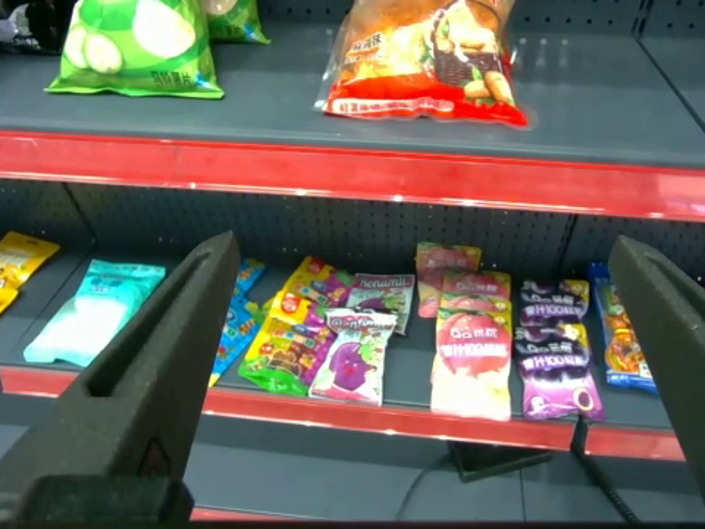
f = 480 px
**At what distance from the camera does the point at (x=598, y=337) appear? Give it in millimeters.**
712 mm

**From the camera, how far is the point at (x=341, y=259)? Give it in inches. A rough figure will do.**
35 in

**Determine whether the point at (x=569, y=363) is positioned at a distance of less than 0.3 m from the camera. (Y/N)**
N

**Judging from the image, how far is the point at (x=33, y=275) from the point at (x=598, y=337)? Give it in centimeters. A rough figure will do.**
99 cm

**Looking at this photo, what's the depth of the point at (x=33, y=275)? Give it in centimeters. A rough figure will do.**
93 cm

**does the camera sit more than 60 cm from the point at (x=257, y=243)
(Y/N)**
Y

